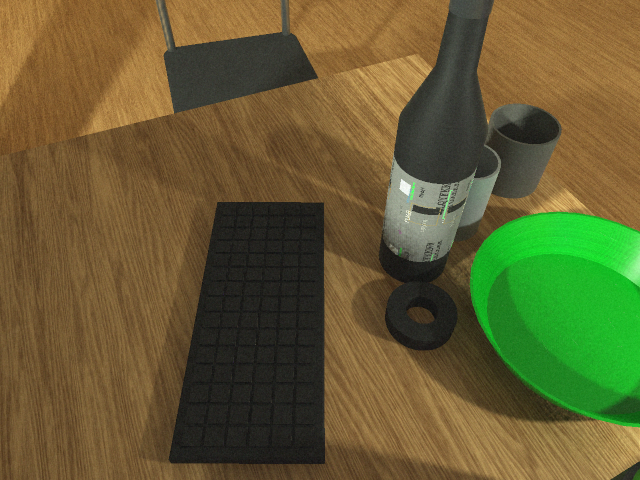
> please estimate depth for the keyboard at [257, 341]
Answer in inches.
19.2
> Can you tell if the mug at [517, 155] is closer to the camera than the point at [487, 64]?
Yes.
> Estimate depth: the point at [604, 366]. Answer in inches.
19.0
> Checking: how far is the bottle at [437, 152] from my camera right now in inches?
16.1
